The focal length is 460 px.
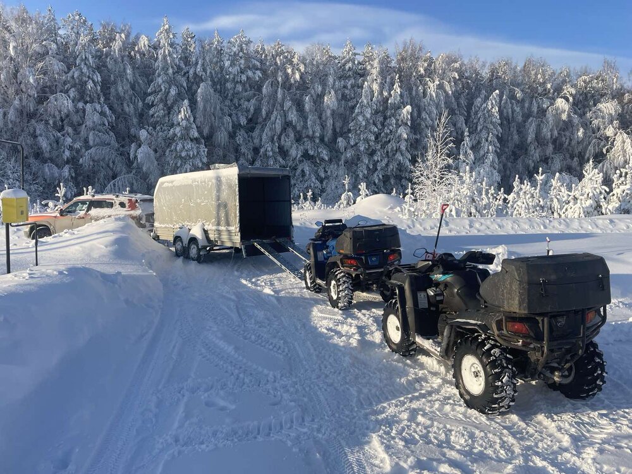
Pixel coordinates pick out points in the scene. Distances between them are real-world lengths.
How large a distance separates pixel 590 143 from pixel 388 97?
56.8 feet

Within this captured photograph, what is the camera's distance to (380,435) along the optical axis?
13.2 feet

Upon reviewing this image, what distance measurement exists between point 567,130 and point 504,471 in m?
42.3

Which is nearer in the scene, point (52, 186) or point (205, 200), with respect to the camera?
point (205, 200)

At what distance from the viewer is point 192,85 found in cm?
3569

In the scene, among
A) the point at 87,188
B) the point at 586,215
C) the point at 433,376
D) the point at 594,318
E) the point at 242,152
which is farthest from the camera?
the point at 242,152

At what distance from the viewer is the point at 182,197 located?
44.8 ft

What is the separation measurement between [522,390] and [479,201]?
52.5 ft

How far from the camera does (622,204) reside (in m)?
23.5

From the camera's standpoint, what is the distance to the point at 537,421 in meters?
4.20

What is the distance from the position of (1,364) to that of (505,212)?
23014 millimetres

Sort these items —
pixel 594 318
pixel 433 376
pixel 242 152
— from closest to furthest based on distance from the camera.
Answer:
pixel 594 318 → pixel 433 376 → pixel 242 152

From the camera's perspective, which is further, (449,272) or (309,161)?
(309,161)

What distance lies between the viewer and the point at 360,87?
38156mm

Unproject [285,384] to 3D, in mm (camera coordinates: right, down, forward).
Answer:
(-339, 1631, 5059)

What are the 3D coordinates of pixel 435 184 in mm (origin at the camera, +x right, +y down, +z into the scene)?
(5971, -2613, 22938)

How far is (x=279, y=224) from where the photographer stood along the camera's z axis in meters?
13.6

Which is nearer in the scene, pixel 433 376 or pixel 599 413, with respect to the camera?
pixel 599 413

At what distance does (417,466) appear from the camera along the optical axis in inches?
140

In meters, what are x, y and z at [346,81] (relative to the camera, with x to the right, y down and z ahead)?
(2.51, -13.03, 38.28)

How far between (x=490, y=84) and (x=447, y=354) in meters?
42.0

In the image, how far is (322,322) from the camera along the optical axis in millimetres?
7363

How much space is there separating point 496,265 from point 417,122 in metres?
30.0
